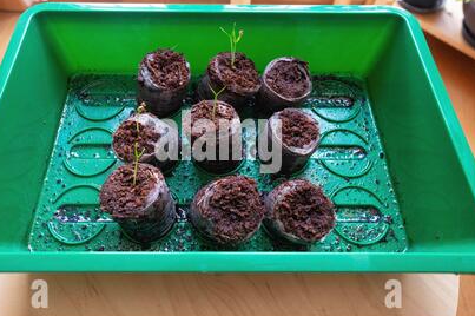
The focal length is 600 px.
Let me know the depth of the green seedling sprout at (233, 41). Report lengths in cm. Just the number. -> 40.2
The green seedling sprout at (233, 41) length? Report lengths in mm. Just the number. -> 31
